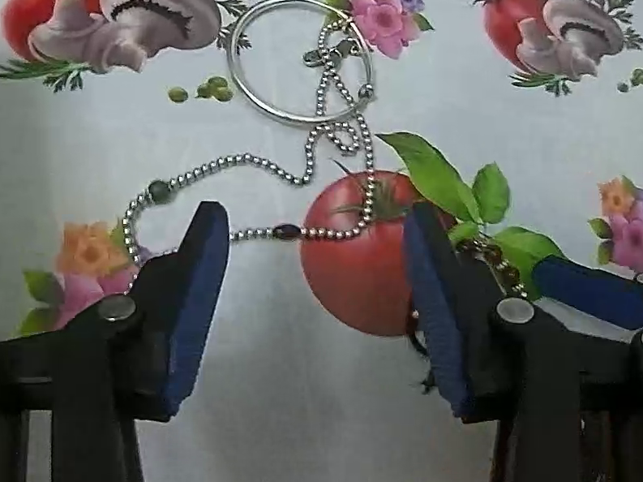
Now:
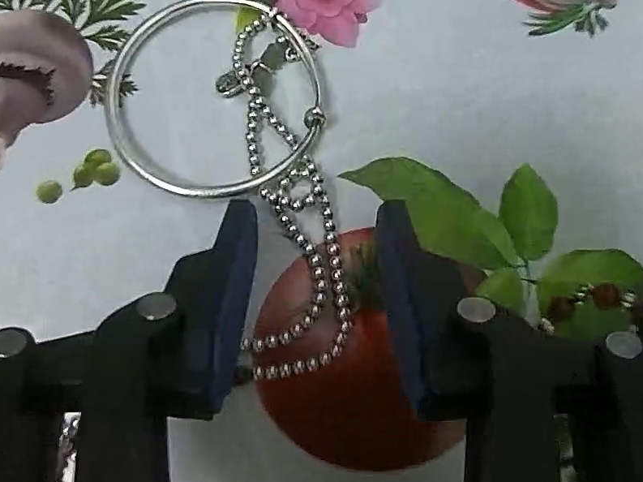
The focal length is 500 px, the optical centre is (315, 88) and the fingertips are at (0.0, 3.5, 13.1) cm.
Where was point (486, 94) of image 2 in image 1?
[477, 114]
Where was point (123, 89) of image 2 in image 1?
[241, 43]
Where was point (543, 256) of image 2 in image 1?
[496, 223]
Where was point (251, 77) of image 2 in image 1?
[329, 55]
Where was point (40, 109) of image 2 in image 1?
[178, 39]
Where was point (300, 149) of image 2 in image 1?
[354, 106]
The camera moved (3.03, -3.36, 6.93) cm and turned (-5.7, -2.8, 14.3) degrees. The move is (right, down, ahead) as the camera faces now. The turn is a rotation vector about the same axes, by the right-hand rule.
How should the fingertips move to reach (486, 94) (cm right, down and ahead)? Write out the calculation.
Same point in image 1: (477, 114)
Lens distortion: small
Corrected for the turn = (477, 114) rotated by (5.7, 2.8, -14.3) degrees = (500, 20)
Disparity in y = 20 - 94 = -74 px
Pixels from centre = 20 - 88 = -68 px
Depth = (focal length * move down - pixels from centre * move ahead) / disparity = (500 * (-3.36) - (-68) * 6.93) / (-74) = (-1680 - (-471.24)) / (-74) = -1208.76 / (-74) = 16.3 cm
Right of the camera ~ 5.8 cm
Down from the camera ~ 0.2 cm
Offset = (right, down, depth) - fingertips = (5.8, 0.2, 16.3) - (0.0, 3.5, 13.1) = (5.8, -3.3, 3.2) cm
Would the fingertips close on that exact spot? no
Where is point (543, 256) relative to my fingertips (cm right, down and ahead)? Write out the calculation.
Same point in image 1: (496, 223)
Lens distortion: too large to triangulate
Estimated depth ~ 13.0 cm
Right of the camera ~ 6.7 cm
Down from the camera ~ 4.9 cm
Offset = (right, down, depth) - fingertips = (6.7, 4.9, 13.0) - (0.0, 3.5, 13.1) = (6.7, 1.4, -0.1) cm
Would the fingertips close on that exact spot? no
